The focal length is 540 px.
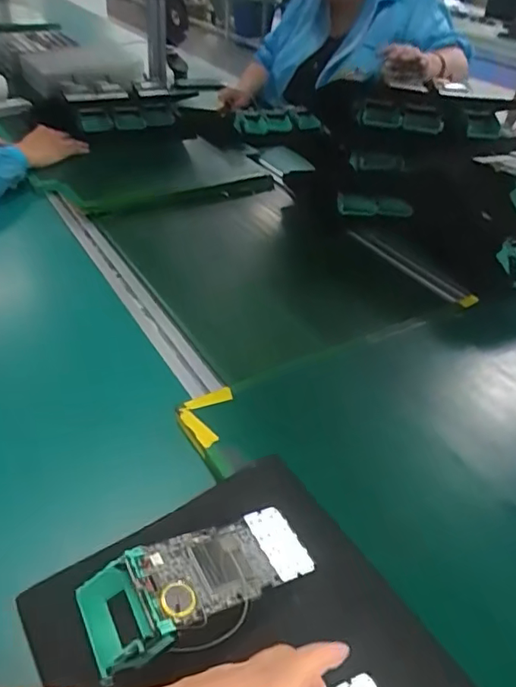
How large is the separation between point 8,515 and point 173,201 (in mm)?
882

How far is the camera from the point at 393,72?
108.7cm

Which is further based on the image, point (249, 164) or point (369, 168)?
point (249, 164)

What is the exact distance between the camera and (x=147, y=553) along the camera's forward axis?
411 millimetres

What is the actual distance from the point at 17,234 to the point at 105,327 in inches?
9.50

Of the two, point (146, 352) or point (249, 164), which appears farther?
point (249, 164)

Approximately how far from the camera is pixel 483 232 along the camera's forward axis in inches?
41.40

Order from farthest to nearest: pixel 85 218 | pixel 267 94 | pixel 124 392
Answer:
pixel 267 94 > pixel 124 392 > pixel 85 218

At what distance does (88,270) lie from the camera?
1.021 metres

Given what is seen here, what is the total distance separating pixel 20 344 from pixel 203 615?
3.110 ft

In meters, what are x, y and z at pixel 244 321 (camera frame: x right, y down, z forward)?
(-0.031, -0.053, 1.287)

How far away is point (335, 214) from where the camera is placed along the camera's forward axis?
3.506ft

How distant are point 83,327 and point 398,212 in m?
0.687

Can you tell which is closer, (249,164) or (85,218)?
(85,218)

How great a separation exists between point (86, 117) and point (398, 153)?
2.331 feet

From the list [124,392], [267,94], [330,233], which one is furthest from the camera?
[267,94]

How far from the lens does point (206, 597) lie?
1.291 feet

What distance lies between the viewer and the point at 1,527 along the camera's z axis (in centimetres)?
135.1

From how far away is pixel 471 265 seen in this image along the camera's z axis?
1.081 meters

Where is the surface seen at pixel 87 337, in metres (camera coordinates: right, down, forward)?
(-0.362, -0.012, 1.155)

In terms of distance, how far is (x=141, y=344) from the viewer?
109.7cm

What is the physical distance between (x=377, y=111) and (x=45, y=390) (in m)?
0.926

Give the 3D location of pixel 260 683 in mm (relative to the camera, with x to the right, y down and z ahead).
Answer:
(1, 189, 301)
